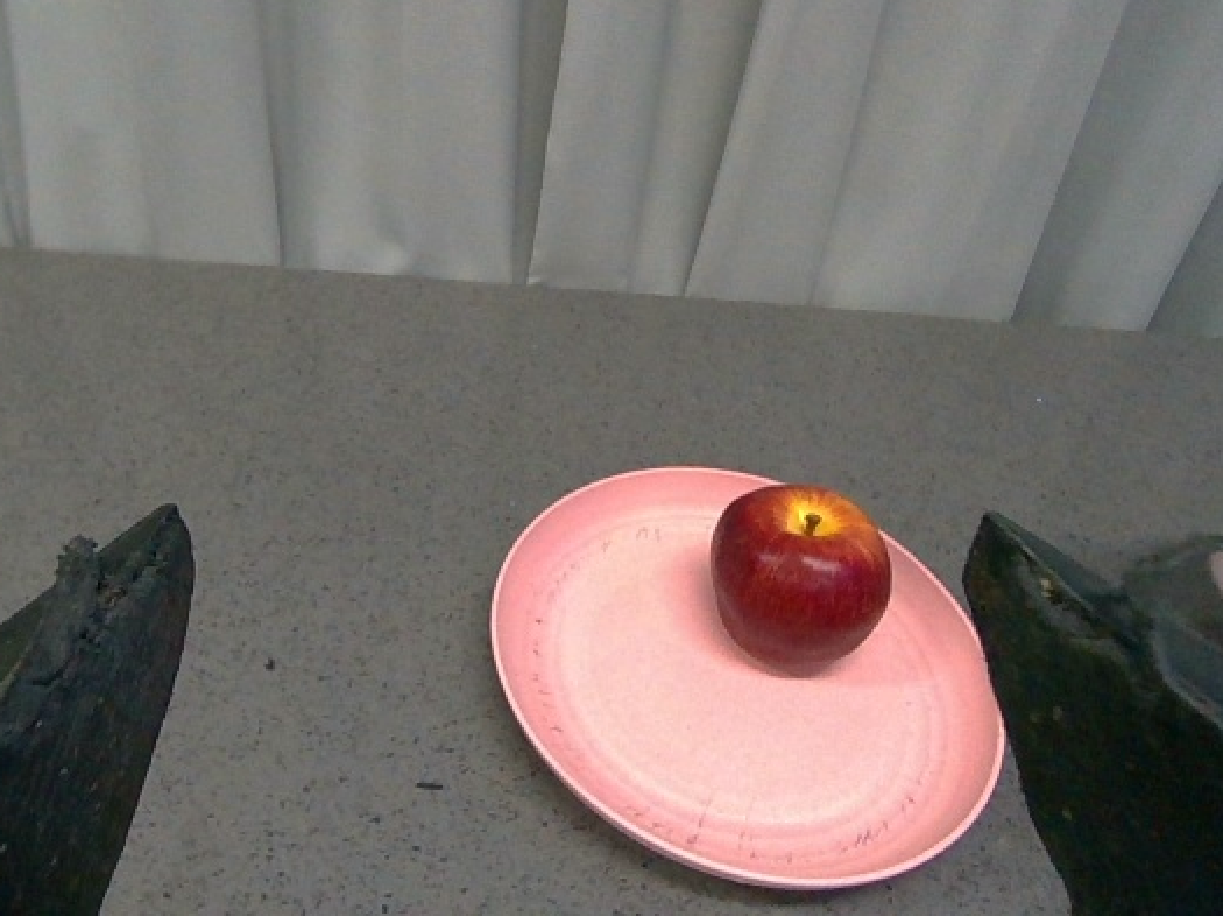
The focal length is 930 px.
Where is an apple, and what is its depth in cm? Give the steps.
Location: (800, 560)
Endpoints: (801, 485), (801, 672)
Size in the image = 672 - 485 = 187 px
Real size ~ 8.3 cm
Distance from the camera = focal length * real size / size in the image = 930 * 8.3 / 187 = 41.3 cm
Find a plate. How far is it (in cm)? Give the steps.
Location: (837, 777)
Endpoints: (503, 564), (986, 796)
Size in the image = sqrt((986 - 503)**2 + (796 - 564)**2) = 536 px
Real size ~ 21.9 cm
Distance from the camera = focal length * real size / size in the image = 930 * 21.9 / 536 = 38.0 cm
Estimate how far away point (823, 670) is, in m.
0.432
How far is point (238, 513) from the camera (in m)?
0.505
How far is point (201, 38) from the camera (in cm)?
65.2
